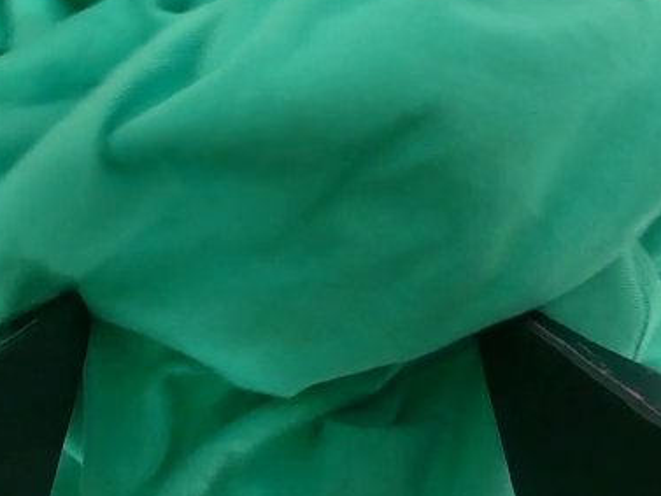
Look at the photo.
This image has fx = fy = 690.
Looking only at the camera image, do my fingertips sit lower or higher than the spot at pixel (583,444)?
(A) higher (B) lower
(A)
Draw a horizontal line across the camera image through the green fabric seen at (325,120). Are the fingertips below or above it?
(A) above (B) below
(B)
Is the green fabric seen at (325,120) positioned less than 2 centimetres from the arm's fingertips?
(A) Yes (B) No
(B)
